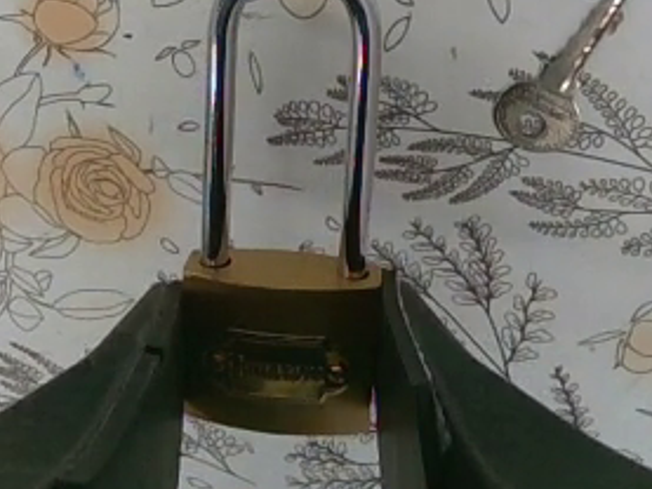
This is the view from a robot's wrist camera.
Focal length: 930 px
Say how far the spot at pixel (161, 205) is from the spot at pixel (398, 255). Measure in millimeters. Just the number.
52
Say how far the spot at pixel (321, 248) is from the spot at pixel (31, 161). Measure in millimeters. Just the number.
65
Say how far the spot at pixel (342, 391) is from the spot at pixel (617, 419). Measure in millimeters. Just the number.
88
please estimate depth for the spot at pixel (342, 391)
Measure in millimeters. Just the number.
142
